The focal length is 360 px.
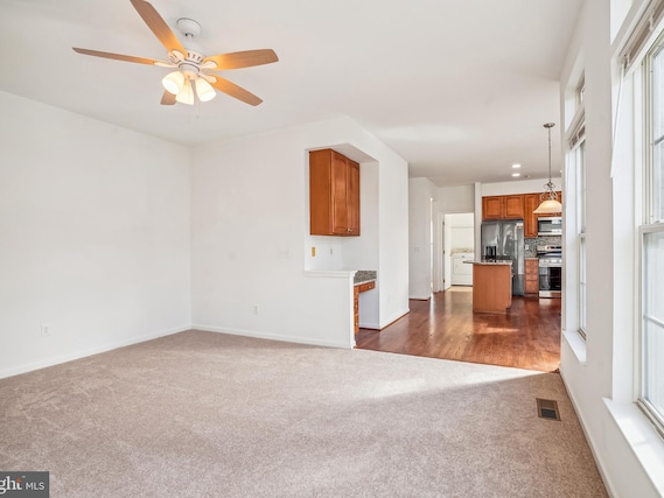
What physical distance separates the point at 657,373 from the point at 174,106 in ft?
14.1

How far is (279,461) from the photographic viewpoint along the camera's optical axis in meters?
1.95

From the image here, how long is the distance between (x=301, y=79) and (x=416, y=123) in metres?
1.73

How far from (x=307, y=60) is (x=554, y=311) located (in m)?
5.78

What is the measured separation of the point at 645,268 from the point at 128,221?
192 inches

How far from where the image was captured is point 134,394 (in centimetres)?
287

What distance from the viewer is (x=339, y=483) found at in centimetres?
175

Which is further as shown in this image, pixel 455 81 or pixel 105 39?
pixel 455 81

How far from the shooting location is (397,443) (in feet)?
6.82

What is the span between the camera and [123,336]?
439 centimetres

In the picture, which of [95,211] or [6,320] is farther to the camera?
[95,211]

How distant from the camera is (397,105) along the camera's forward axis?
3.78 metres

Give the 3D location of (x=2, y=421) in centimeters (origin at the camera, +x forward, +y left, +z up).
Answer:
(247, 221, -116)

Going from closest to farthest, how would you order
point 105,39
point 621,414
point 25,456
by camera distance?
point 621,414 < point 25,456 < point 105,39

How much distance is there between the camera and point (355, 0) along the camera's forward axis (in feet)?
7.09

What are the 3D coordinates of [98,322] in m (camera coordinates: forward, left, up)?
(4.15, 2.65, -0.84)

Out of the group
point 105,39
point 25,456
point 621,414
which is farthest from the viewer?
point 105,39

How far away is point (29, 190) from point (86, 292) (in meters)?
1.17

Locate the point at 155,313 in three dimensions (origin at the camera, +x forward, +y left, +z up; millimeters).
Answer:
(4787, 2319, -847)

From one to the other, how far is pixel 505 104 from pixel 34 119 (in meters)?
4.79

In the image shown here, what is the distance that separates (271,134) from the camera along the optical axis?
4595 millimetres

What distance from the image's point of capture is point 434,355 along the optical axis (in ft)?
12.3

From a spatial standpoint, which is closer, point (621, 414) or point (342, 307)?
point (621, 414)
